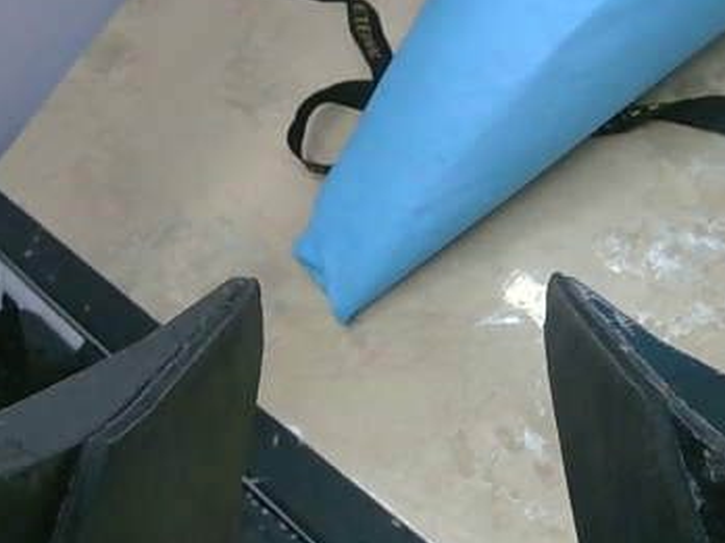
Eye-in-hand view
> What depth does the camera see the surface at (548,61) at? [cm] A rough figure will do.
Looks like 41 cm.
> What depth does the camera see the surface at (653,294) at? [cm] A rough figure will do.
Looks like 43 cm.
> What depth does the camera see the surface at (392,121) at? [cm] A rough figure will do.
Looks like 46 cm.
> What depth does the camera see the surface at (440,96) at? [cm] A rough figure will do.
Looks like 44 cm.
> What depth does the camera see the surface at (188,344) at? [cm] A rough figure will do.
Looks like 11 cm.
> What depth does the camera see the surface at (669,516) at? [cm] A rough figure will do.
Looks like 8 cm.
